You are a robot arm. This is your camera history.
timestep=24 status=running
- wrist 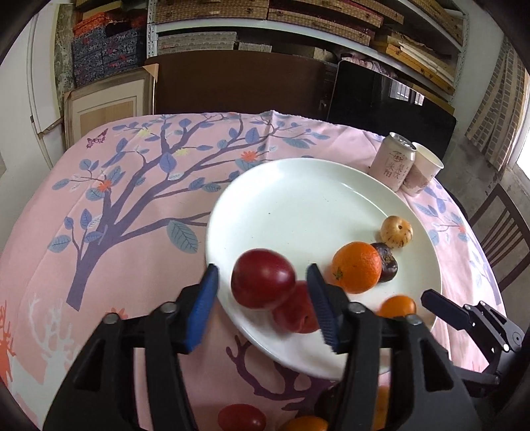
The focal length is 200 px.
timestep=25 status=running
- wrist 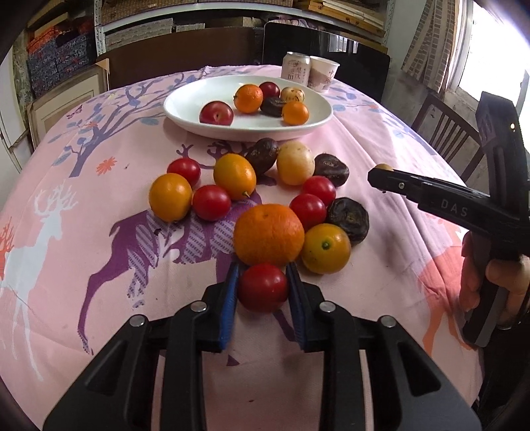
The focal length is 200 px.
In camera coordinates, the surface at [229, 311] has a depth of 3.3 inches.
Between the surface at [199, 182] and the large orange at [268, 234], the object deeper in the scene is the surface at [199, 182].
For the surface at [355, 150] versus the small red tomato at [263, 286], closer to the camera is the small red tomato at [263, 286].
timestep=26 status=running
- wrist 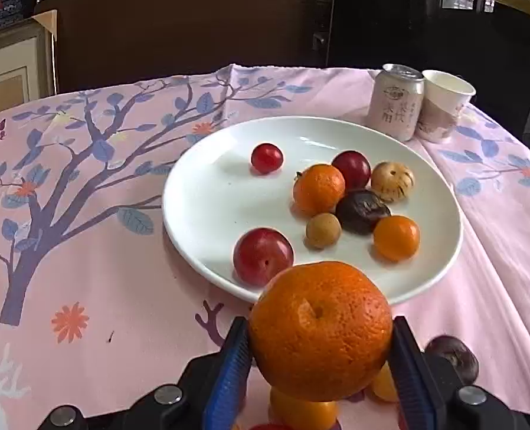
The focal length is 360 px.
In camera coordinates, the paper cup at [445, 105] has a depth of 15.7 inches.
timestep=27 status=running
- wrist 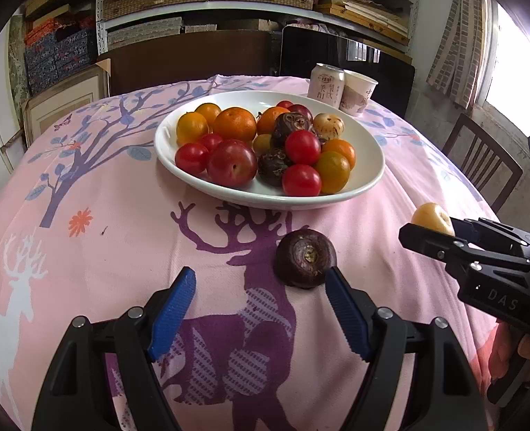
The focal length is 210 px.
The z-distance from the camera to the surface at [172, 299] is 3.3 inches.
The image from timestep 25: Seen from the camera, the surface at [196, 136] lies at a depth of 9.3 inches.
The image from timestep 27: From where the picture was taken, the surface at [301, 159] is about 6.4 inches away.
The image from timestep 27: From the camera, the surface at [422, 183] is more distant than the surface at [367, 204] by 1.4 inches.
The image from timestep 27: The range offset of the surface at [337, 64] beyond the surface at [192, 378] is 73.7 inches.
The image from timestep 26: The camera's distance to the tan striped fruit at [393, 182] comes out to 12.3 inches.
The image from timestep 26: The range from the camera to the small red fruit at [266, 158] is 13.6 inches.
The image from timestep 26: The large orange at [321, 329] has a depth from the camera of 3.8 inches.
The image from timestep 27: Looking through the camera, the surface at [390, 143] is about 11.8 inches away.
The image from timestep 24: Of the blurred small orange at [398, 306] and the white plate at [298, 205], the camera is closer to the blurred small orange.
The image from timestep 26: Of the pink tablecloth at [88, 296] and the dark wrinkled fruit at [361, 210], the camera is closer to the pink tablecloth.
